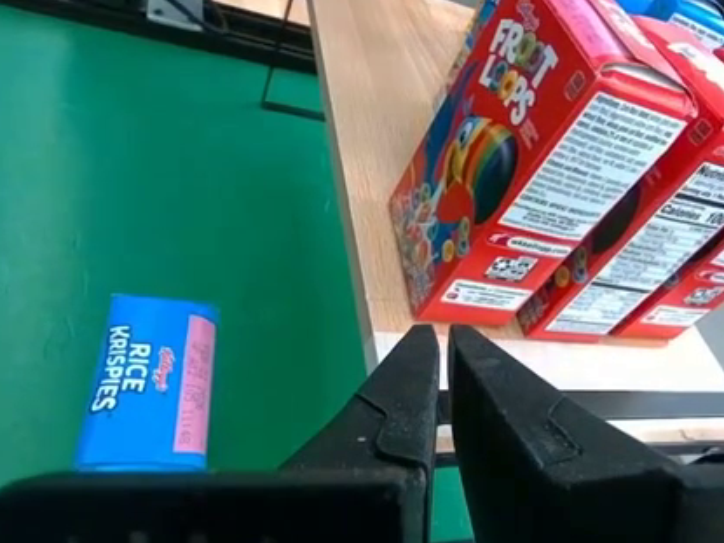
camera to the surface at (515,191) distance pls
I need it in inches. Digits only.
7.1

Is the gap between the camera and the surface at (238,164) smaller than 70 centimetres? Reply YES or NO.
YES.

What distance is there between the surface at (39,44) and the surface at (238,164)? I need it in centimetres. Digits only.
19.9

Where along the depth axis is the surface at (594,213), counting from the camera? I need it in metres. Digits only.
0.189

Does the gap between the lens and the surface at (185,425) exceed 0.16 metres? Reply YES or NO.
YES.

